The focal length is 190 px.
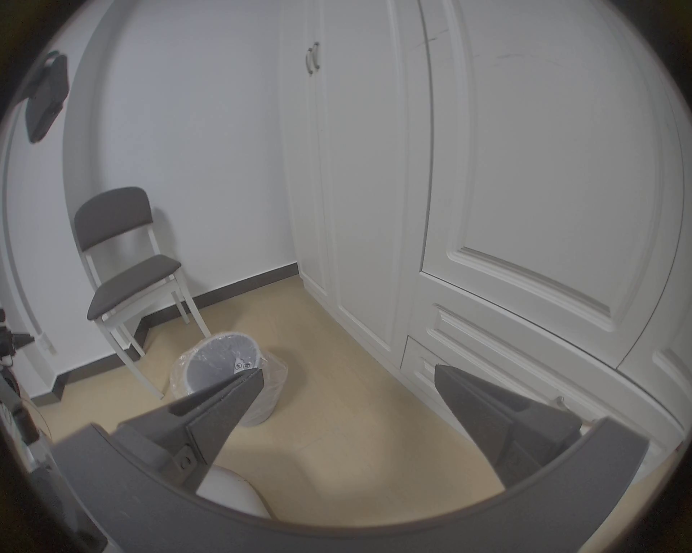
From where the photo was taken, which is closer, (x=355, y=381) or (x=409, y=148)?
(x=409, y=148)

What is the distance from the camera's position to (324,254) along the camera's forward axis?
733 millimetres

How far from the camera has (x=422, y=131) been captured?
0.255 metres

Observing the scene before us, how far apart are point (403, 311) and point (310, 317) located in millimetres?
593

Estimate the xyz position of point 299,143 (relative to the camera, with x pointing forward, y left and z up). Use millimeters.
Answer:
(617, 181, 523)

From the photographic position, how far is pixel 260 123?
0.806m

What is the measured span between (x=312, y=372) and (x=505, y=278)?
26.07 inches

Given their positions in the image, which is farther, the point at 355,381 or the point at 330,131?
the point at 355,381

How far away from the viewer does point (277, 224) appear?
1.112 meters

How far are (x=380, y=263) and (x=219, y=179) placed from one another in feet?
3.217

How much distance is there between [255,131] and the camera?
0.815 metres

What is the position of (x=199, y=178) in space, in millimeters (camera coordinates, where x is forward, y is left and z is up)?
(755, 771, 526)

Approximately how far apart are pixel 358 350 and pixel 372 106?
789mm

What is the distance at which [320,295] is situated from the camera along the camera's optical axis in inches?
36.38

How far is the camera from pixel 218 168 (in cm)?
79.2

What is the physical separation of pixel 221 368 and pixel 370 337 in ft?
1.661

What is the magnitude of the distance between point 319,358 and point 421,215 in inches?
24.94

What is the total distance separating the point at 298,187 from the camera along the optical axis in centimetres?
73.9

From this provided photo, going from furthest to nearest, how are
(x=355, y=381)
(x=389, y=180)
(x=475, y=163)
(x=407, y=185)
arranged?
1. (x=355, y=381)
2. (x=389, y=180)
3. (x=407, y=185)
4. (x=475, y=163)

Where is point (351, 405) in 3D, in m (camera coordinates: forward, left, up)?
(0.532, -0.020, -0.414)

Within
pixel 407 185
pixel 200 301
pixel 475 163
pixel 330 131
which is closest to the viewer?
pixel 475 163

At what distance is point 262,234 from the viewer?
108.5cm

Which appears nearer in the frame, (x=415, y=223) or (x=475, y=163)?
(x=475, y=163)
